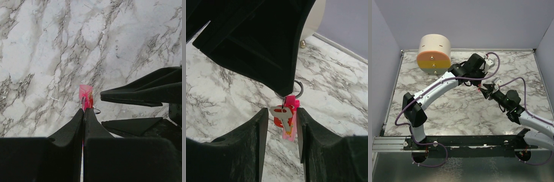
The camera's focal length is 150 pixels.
**camera to point (208,9) distance pls
[m] Round it.**
0.08

**ok so the pink strip located at (291,129) and the silver key located at (284,115), which one is further away from the camera in this shot**
pink strip

**Point (208,155) from the pink strip located at (291,129), distance? [m] Round it.**
0.16

**Point (326,132) and point (363,117): how much farther off is the second one? [m] Round it.**
0.29

